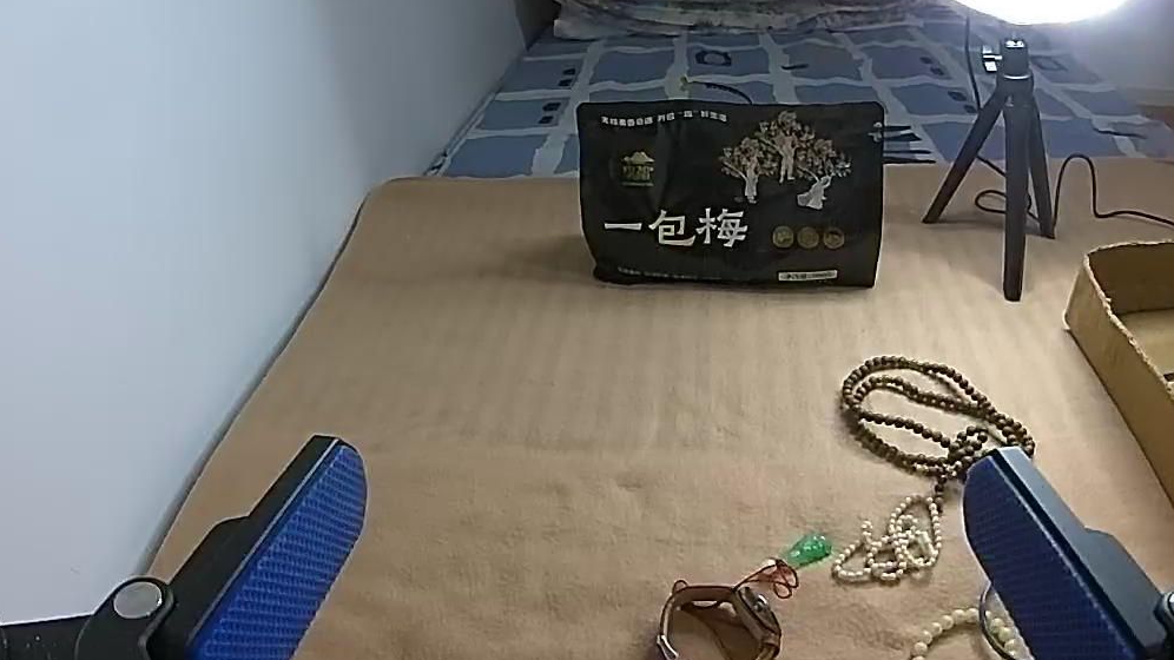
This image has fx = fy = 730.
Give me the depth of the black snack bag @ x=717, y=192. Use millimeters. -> About 559 mm from the camera.
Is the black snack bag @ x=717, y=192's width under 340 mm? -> yes
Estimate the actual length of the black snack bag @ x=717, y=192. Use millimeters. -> I'd guess 234 mm.
